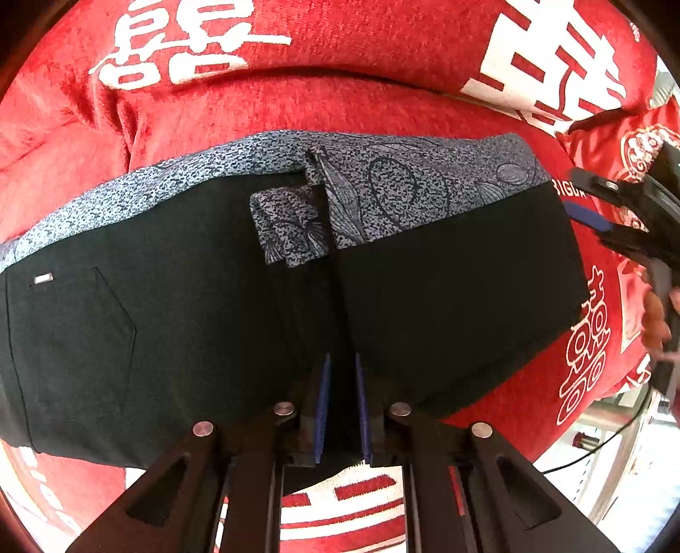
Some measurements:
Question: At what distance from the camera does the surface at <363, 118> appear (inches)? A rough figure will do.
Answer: Estimated at 8 inches.

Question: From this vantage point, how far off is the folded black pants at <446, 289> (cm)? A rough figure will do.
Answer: 13 centimeters, roughly.

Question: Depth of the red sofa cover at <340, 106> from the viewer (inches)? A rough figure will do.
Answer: Estimated at 8 inches.

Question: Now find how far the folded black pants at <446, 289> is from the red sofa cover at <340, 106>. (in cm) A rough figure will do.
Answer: Approximately 19 centimeters.

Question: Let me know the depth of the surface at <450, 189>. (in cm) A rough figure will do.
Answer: Roughly 14 centimeters from the viewpoint.

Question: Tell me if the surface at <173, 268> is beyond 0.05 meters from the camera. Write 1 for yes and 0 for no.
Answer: 1

